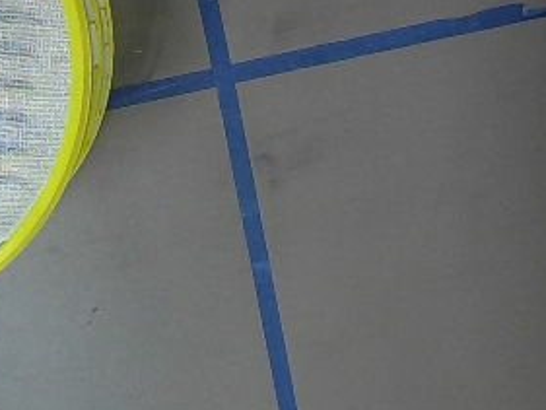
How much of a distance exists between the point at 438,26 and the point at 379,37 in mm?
30

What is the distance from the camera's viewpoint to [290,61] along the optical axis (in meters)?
0.458

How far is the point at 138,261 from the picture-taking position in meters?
0.475

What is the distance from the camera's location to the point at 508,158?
0.481m

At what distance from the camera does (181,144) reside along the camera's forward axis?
463 mm

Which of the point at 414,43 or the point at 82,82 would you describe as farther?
the point at 414,43

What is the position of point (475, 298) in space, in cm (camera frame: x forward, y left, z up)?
(49.7, -10.7, -4.9)

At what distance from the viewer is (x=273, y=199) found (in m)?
0.474

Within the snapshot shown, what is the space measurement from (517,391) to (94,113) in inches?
11.31

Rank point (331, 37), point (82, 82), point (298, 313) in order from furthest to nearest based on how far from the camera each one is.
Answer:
point (298, 313) → point (331, 37) → point (82, 82)

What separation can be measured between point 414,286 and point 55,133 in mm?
221

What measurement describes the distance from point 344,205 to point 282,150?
0.144ft

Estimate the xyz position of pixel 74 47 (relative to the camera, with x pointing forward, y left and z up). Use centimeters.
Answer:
(32.8, 7.4, 5.9)

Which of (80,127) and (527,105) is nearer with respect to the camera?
(80,127)

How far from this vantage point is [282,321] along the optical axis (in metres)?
0.490

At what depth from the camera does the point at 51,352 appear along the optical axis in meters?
0.482

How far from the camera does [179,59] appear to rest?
1.484 ft

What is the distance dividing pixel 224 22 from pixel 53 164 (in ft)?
0.430

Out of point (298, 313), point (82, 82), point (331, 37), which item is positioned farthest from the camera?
point (298, 313)

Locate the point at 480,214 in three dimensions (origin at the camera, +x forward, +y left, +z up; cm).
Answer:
(48.7, -10.8, -0.5)

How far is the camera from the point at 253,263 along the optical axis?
0.481m

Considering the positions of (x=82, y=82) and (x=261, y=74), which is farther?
(x=261, y=74)

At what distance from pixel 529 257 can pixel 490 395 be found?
80 millimetres
